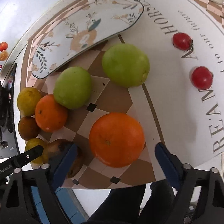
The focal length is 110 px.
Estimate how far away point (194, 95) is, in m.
0.121
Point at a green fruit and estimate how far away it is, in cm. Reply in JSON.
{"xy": [72, 87], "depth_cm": 12.6}
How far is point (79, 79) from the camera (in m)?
0.129
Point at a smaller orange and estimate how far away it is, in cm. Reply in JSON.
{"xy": [51, 113], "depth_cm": 14.2}
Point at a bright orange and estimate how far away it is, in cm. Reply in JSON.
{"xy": [116, 139], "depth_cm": 10.9}
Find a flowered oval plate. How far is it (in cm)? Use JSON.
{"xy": [88, 33], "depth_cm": 17.0}
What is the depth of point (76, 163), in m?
0.138
